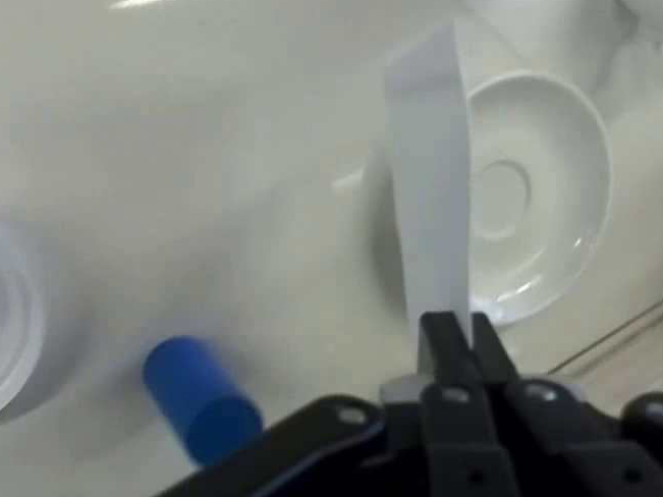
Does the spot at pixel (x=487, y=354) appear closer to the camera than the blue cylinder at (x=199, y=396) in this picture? Yes.
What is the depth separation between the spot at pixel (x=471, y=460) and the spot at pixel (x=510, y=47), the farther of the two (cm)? 24.2 cm.
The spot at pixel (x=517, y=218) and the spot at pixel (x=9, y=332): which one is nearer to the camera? The spot at pixel (x=9, y=332).
